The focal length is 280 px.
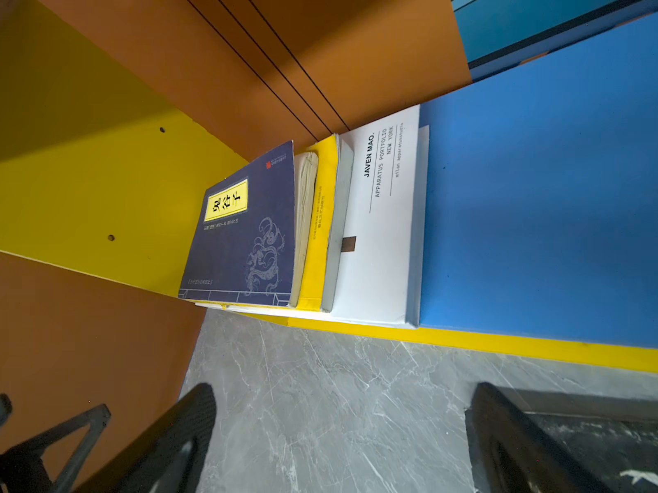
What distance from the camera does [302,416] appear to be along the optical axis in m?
0.394

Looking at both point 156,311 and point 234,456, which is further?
point 156,311

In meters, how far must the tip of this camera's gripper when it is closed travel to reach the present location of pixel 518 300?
0.132

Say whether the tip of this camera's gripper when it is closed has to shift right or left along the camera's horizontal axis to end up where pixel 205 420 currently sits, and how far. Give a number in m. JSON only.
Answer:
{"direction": "left", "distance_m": 0.043}

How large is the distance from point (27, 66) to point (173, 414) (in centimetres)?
33.1

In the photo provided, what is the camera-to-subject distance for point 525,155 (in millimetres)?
188

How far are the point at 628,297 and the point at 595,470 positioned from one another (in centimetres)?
15.4

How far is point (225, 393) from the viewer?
50.6cm

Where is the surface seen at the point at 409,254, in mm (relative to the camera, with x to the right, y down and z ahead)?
(56, 5, 190)

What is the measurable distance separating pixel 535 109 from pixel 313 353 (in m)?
0.375

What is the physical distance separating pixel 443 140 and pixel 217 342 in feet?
1.771

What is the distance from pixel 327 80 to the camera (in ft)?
1.342

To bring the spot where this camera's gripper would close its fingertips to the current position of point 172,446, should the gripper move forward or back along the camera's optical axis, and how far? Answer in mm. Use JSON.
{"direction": "back", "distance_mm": 19}

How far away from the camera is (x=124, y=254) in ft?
0.965

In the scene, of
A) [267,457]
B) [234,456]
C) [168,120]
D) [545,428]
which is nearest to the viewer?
[545,428]

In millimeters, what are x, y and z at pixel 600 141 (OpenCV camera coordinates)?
(171, -62, 164)

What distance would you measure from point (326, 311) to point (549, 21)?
0.367 m

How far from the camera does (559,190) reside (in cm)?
16.9

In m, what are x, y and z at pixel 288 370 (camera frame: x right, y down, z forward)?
(-0.061, 0.179, 0.436)

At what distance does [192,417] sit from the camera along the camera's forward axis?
3.37 inches

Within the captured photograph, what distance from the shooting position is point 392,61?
359mm

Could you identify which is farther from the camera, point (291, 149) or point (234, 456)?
point (234, 456)

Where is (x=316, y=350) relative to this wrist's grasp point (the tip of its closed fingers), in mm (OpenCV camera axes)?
(-21, 96, 323)

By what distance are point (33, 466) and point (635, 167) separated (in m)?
0.492

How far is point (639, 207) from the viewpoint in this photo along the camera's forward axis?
142 millimetres

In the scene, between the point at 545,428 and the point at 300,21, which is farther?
the point at 300,21

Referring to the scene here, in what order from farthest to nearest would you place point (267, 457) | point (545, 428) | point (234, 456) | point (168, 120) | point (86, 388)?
point (86, 388) → point (234, 456) → point (267, 457) → point (168, 120) → point (545, 428)
